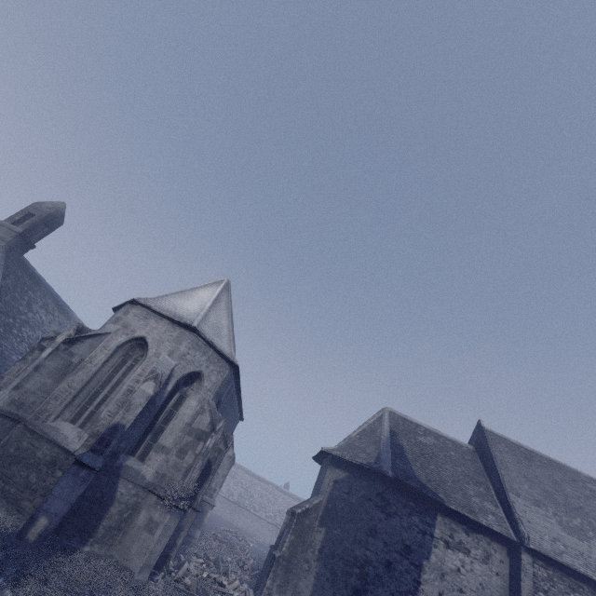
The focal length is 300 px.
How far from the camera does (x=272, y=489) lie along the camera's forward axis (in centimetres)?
6181

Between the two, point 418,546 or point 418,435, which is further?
point 418,435

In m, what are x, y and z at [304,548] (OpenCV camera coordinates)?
(0.29, 11.86, 14.13)

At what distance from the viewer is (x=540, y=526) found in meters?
14.1

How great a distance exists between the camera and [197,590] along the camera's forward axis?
10.5 metres

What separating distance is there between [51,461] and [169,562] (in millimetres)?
6284

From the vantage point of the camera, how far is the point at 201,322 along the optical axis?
13008mm

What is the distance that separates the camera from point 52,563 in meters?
7.28

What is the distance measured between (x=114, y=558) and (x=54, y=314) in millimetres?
18580

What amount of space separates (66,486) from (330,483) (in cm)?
1203

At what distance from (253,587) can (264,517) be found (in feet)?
148

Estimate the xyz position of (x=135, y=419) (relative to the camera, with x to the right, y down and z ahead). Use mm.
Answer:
(-5619, 4202, 10305)

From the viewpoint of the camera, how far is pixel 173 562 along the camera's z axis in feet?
40.6

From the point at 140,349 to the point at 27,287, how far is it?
13.3 m

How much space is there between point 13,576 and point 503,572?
17.5 metres

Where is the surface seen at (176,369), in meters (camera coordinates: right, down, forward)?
(-4.69, 2.75, 11.51)

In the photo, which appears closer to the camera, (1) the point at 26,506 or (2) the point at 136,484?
(1) the point at 26,506

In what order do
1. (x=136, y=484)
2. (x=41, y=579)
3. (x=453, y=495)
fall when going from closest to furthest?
1. (x=41, y=579)
2. (x=136, y=484)
3. (x=453, y=495)

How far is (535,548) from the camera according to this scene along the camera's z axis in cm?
1277

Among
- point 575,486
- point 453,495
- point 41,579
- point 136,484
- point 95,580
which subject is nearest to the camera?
point 41,579

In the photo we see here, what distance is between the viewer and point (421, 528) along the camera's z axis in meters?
13.5

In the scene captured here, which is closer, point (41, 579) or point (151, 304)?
point (41, 579)

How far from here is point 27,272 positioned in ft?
64.1
